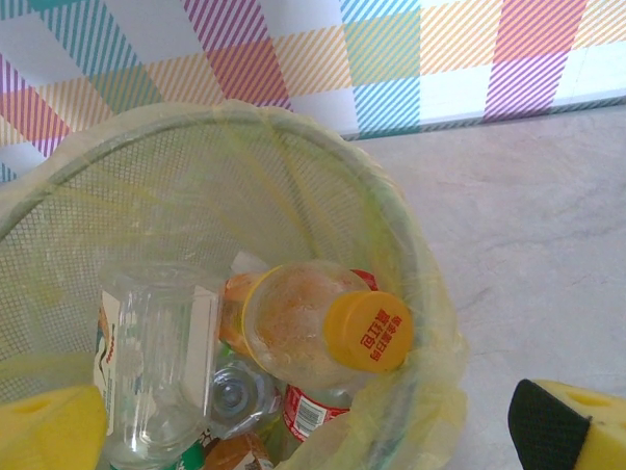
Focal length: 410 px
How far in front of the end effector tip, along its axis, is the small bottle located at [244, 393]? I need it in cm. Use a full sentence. The small bottle located at [244, 393] lies ahead of the gripper tips, along the gripper axis, by 12.9 cm.
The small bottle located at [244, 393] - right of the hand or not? no
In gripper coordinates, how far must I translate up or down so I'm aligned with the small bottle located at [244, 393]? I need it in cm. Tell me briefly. Go 12.9 cm down.
